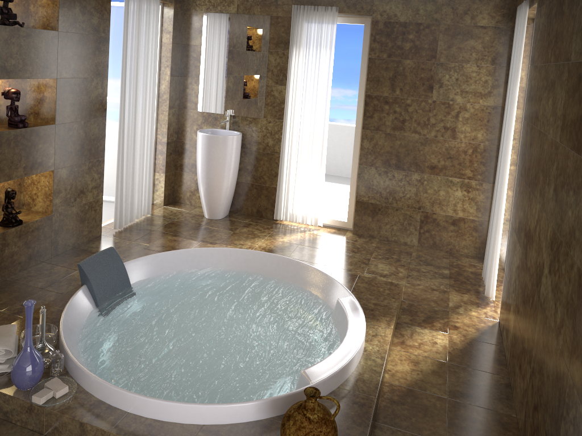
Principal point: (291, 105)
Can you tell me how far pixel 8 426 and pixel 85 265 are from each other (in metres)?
1.02

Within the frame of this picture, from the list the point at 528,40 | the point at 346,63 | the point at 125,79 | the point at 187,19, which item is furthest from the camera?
the point at 346,63

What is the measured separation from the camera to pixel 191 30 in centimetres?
537

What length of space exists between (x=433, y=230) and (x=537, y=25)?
2336mm

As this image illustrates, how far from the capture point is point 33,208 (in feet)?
12.8

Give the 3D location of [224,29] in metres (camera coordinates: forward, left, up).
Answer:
(5.24, 0.71, 0.80)

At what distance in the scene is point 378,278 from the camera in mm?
3967

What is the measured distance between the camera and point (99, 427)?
204 cm

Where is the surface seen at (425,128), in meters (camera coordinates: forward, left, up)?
(4.66, -1.28, -0.22)

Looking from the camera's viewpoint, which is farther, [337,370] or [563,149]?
[337,370]

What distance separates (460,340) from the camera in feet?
10.3

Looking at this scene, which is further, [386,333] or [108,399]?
[386,333]

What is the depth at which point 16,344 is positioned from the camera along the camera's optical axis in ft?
8.22

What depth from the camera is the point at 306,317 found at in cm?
313

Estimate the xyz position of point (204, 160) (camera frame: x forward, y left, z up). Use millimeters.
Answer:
(4925, 863, -554)

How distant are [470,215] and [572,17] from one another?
2815 mm

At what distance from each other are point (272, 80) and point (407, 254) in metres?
2.15

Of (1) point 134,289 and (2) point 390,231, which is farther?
(2) point 390,231

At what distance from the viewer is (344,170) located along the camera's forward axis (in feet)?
24.9

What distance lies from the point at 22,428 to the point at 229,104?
3.46m

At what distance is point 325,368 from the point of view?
2417mm

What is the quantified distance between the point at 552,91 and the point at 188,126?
3892 millimetres

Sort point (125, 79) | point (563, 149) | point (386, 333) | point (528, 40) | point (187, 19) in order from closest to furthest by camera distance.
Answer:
point (563, 149), point (386, 333), point (528, 40), point (125, 79), point (187, 19)
